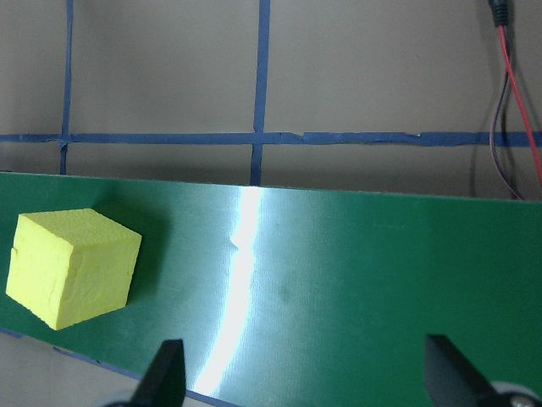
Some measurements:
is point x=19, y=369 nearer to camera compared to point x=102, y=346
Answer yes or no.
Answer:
no
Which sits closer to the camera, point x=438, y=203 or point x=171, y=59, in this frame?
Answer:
point x=438, y=203
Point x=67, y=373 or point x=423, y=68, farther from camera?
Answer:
point x=67, y=373
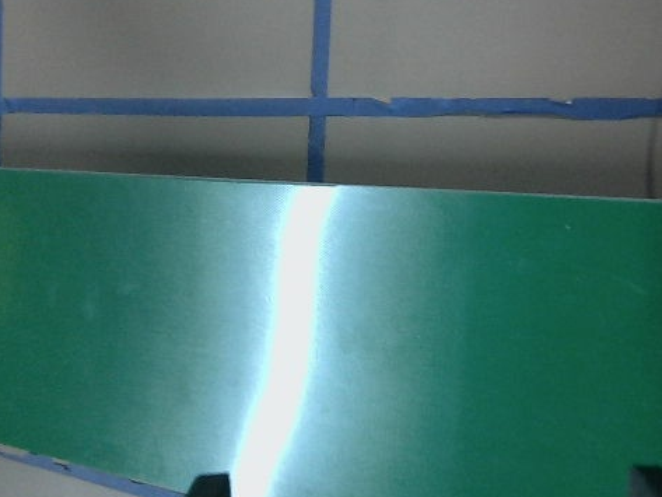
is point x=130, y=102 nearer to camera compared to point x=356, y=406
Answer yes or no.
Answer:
no
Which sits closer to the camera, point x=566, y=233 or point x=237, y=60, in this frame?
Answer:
point x=566, y=233
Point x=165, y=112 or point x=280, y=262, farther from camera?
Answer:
point x=165, y=112
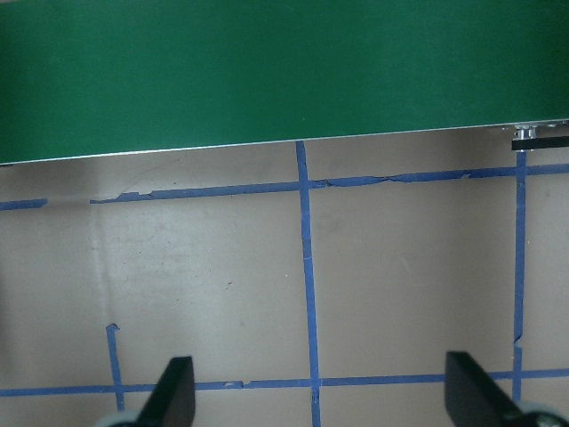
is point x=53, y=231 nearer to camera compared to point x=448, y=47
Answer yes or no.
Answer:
no
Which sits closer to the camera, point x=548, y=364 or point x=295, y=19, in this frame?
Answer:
point x=295, y=19
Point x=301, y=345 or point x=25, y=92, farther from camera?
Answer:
point x=301, y=345
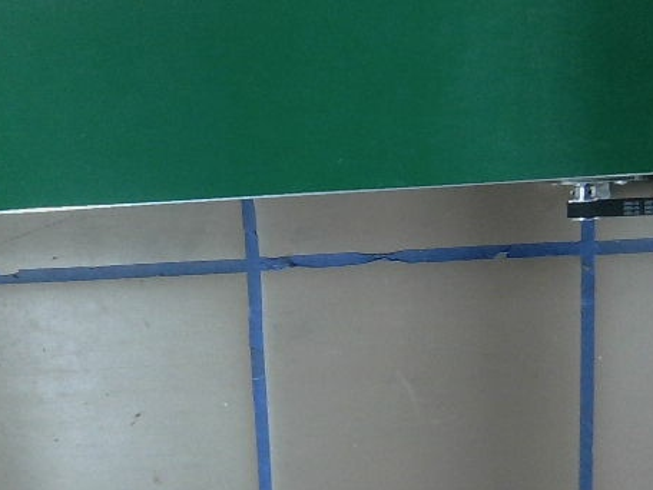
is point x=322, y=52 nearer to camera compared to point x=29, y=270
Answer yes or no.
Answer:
yes
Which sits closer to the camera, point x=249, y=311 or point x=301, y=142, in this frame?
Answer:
point x=301, y=142
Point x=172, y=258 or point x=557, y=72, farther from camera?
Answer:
point x=172, y=258
